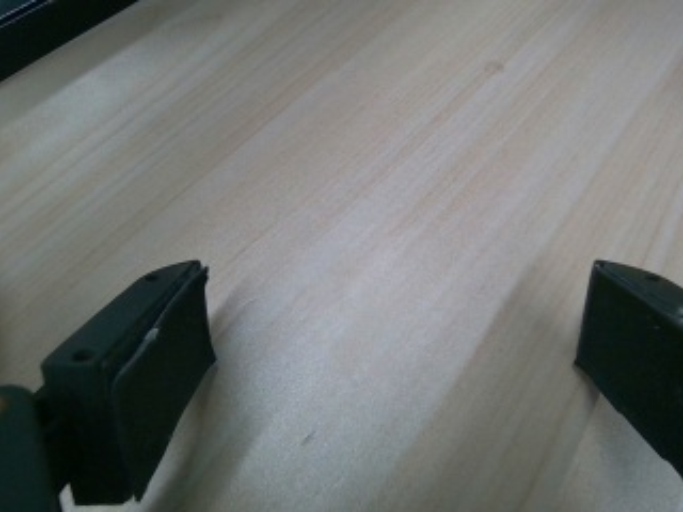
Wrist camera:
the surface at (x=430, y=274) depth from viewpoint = 11 centimetres
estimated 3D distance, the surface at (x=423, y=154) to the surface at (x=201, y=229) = 6 centimetres
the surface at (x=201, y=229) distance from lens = 12 centimetres
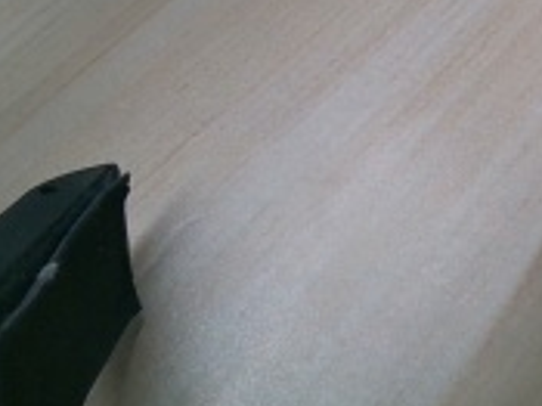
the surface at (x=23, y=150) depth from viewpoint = 12 centimetres
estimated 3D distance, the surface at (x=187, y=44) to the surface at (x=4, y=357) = 8 centimetres
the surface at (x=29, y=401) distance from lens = 7 centimetres
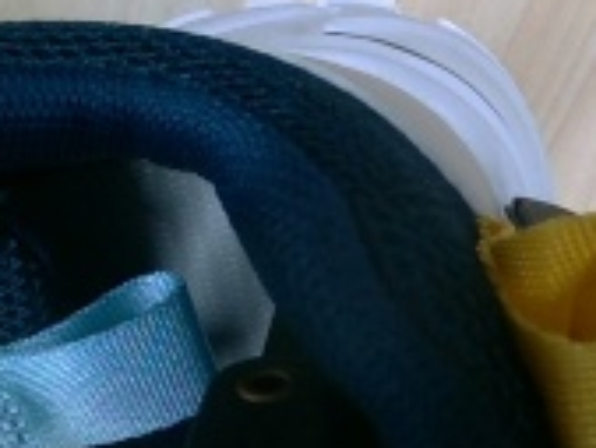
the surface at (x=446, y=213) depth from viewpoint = 8 centimetres
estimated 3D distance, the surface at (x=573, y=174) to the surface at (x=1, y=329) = 20 centimetres
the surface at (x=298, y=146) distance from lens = 8 centimetres
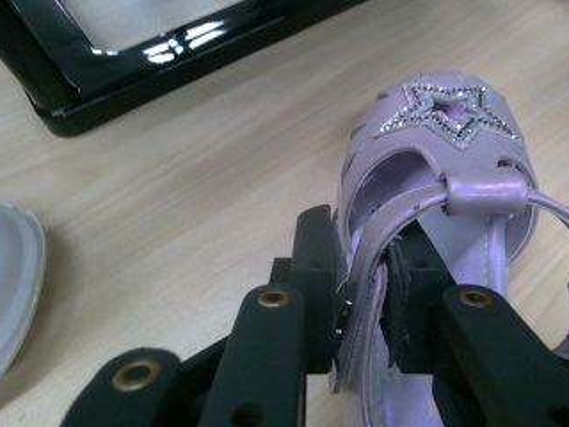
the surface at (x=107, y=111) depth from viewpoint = 19 centimetres
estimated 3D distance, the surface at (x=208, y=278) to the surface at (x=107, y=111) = 10 centimetres
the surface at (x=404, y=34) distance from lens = 22 centimetres
